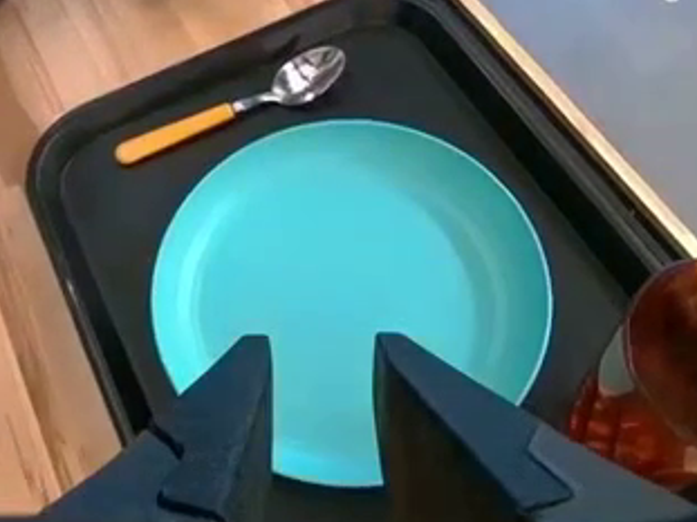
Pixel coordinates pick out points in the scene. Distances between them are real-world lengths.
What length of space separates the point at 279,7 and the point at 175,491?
62.4 centimetres

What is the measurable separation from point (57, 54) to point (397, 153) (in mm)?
318

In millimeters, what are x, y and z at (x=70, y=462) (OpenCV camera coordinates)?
(-180, 130, 453)

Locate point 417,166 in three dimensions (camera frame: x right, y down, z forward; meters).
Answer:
(0.047, -0.068, 0.528)

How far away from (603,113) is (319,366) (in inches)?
53.37

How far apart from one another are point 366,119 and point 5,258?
0.297 meters

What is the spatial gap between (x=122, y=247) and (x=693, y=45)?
1611 mm

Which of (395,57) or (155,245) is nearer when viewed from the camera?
(155,245)

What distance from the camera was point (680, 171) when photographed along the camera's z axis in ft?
5.160

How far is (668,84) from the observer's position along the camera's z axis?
1.683m

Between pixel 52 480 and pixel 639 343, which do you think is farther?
pixel 52 480

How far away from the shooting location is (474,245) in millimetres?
514

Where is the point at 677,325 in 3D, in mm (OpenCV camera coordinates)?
(158, 31, 376)

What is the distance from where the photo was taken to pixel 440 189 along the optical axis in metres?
0.524

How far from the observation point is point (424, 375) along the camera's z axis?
91mm

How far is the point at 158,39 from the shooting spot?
2.021 ft

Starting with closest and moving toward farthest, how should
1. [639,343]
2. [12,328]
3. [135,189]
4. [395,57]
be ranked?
[639,343]
[12,328]
[135,189]
[395,57]

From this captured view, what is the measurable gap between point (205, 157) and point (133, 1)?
19.5 cm

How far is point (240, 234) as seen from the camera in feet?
1.709

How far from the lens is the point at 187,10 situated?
2.078 ft

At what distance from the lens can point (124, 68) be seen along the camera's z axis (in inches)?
23.67

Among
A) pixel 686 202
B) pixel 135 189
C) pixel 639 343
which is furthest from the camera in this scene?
pixel 686 202

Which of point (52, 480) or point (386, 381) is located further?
point (52, 480)
